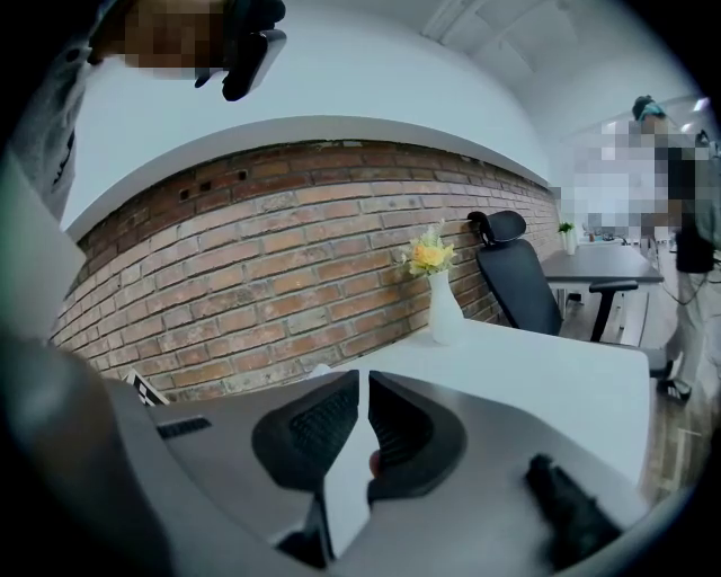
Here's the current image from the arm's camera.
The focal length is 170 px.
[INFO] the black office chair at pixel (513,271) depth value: 537 mm
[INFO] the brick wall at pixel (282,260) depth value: 439 mm
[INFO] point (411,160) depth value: 573 mm
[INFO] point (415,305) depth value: 576 mm
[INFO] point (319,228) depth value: 471 mm
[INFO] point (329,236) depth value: 480 mm
